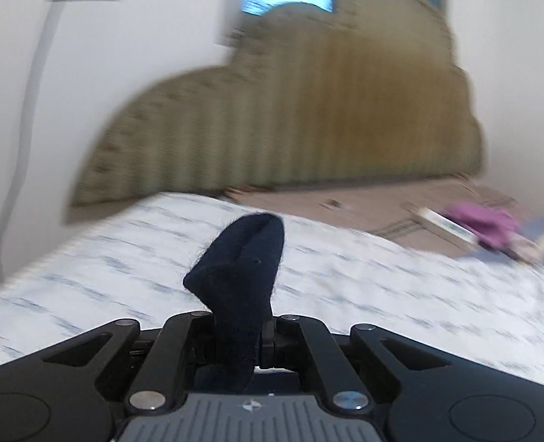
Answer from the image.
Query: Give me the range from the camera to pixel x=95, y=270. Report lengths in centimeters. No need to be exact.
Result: Close to 40 centimeters.
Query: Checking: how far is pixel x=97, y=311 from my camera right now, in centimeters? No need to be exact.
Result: 34 centimeters, roughly.
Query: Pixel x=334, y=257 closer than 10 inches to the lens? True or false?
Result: false
